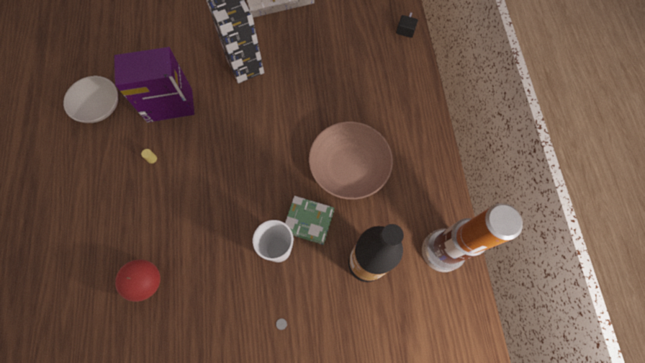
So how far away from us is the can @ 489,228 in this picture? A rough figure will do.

562 millimetres

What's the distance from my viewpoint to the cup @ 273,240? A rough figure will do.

837 millimetres

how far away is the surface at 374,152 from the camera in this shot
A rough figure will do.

899 millimetres

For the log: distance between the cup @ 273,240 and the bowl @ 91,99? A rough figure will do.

554 millimetres

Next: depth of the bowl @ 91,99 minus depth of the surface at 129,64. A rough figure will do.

147 millimetres

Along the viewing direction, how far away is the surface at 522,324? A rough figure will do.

963 millimetres

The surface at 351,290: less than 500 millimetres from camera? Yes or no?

no

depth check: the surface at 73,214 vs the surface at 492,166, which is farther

the surface at 492,166

